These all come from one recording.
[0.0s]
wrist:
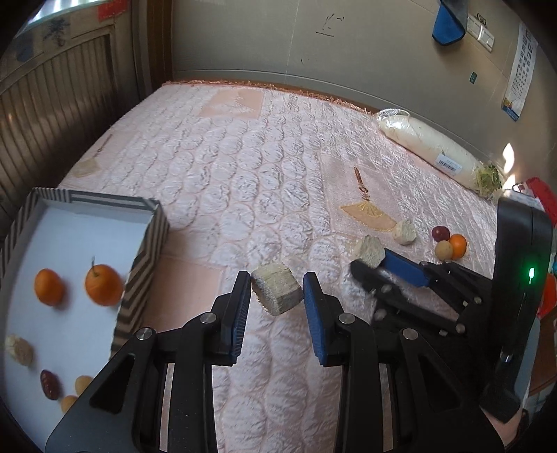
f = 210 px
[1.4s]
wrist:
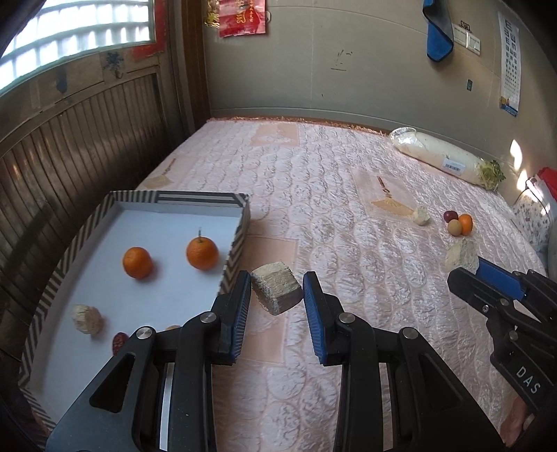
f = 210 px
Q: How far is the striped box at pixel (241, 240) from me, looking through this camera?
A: roughly 8.4 inches
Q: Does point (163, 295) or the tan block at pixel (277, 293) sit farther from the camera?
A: point (163, 295)
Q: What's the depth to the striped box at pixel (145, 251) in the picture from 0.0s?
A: roughly 5.2 inches
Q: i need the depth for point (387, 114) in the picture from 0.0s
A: roughly 12.5 inches
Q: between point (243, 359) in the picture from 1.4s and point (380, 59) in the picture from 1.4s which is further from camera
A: point (380, 59) in the picture from 1.4s
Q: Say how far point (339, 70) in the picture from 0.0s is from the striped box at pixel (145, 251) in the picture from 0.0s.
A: roughly 27.0 inches
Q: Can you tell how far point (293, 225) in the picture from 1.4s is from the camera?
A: roughly 10.1 inches
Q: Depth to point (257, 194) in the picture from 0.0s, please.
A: roughly 8.6 inches
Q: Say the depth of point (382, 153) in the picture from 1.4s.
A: roughly 16.2 inches
